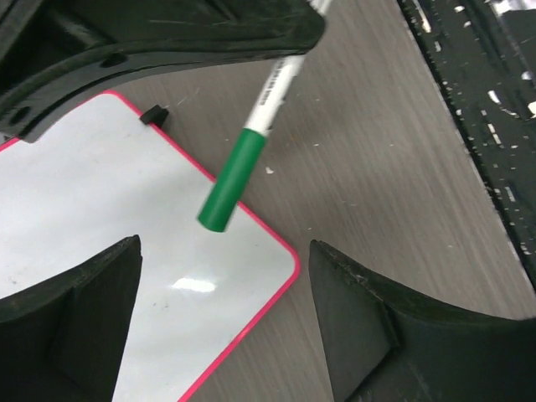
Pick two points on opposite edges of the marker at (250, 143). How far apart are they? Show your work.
Real span ≈ 7.5 cm
Edges: (208, 229), (294, 56)
Apparent span = √((294 − 208)² + (229 − 56)²) = 193 px
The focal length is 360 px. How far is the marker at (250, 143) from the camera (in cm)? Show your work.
Depth = focal length × real span / apparent span = 360 × 7.5 / 193 = 14.0 cm
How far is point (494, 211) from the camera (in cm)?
33.6
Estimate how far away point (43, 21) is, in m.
0.100
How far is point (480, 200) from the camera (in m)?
0.340
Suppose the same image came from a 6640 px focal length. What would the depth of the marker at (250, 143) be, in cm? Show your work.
Depth = focal length × real span / apparent span = 6640 × 7.5 / 193 = 258.0 cm
